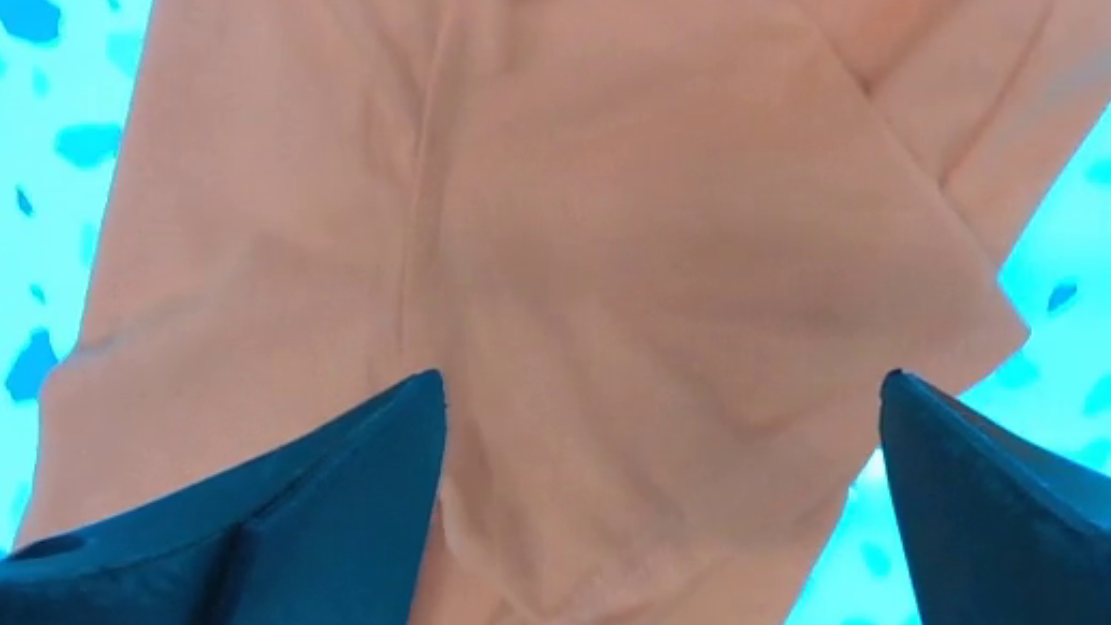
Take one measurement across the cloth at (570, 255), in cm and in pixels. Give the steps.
Physical span ~ 25.2 cm
Edge pixels: (124, 145), (1000, 361)
Span in pixels = sqrt((1000 - 124)**2 + (361 - 145)**2) = 902 px
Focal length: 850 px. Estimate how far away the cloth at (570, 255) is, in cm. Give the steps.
Distance = focal length * physical span / span in pixels = 850 * 25.2 / 902 = 23.7 cm
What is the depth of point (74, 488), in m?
0.253
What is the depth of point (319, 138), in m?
0.231
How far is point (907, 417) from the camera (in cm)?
12.3
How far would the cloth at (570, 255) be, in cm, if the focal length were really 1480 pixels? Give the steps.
Distance = focal length * physical span / span in pixels = 1480 * 25.2 / 902 = 41.3 cm
